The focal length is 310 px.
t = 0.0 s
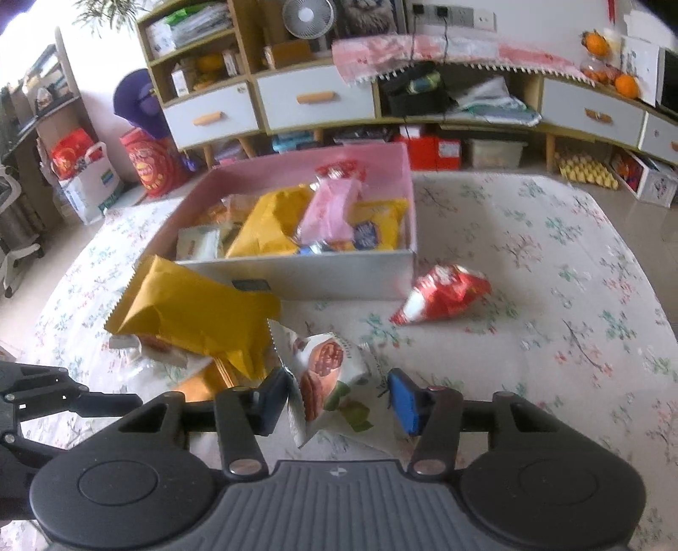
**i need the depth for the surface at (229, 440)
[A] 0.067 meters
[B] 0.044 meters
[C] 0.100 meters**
[A]

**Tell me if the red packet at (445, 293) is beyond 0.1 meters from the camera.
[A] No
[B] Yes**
[B]

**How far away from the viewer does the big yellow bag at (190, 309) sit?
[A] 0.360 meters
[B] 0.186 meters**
[B]

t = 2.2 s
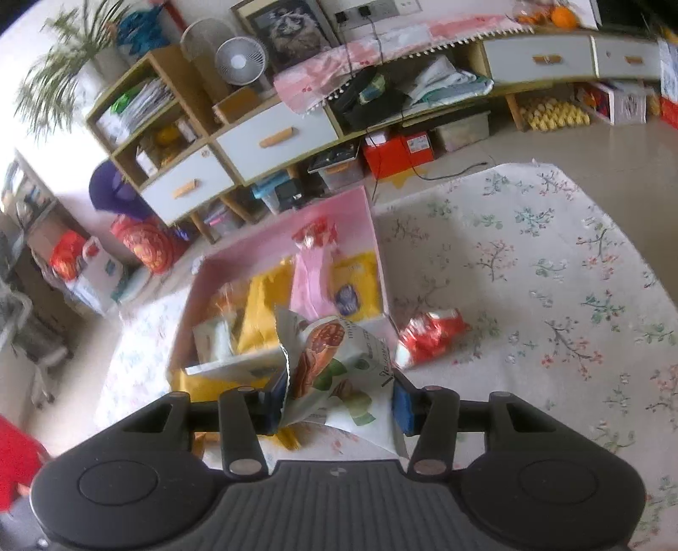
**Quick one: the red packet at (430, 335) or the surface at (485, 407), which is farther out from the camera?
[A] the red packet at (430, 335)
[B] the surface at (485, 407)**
[A]

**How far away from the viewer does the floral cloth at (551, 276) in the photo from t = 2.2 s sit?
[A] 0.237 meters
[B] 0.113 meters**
[A]

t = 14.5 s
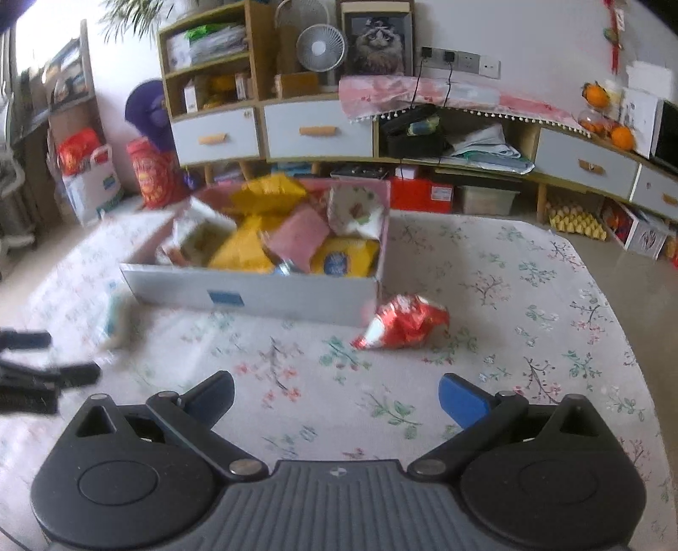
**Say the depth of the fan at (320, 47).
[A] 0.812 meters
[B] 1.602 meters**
[A]

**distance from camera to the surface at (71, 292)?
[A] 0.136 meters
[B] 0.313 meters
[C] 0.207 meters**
[B]

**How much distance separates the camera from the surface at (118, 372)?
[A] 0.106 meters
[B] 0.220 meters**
[B]

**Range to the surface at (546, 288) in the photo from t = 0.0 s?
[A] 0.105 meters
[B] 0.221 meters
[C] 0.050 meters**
[B]

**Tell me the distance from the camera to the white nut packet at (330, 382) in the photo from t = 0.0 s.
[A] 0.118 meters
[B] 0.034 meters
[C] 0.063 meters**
[A]

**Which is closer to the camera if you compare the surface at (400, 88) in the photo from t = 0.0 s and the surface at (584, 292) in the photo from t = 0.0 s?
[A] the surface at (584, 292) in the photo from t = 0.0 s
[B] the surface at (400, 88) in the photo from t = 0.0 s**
[A]

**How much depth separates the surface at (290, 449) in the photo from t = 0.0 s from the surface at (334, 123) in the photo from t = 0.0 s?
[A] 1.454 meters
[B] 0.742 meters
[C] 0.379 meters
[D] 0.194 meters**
[B]

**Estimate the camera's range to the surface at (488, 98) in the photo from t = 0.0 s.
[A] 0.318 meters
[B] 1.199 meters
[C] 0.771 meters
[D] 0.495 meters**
[C]

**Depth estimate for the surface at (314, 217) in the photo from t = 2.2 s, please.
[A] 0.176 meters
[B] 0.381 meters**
[B]

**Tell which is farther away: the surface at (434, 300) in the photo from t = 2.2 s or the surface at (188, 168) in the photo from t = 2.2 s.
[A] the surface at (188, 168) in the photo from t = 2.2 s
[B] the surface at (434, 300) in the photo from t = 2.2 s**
[A]

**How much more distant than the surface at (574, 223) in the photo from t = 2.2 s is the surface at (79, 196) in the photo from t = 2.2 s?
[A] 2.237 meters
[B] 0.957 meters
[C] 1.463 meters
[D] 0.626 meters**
[B]

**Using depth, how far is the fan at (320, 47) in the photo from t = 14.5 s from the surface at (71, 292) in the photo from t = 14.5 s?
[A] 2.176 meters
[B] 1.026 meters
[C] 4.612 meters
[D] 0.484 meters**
[B]

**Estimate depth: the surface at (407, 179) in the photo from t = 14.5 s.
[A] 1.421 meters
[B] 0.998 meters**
[B]

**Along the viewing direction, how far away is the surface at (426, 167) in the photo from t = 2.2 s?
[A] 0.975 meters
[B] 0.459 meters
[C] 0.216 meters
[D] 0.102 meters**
[A]

